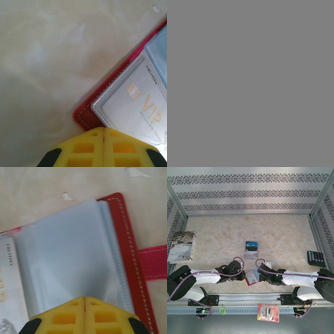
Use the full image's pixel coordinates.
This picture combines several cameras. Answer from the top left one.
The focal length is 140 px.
Query: What's the offset between my fingertips and the pale VIP card near (146, 104), per axis of my own frame? Round it.
Result: 3 cm to the right, 1 cm up, 2 cm forward.
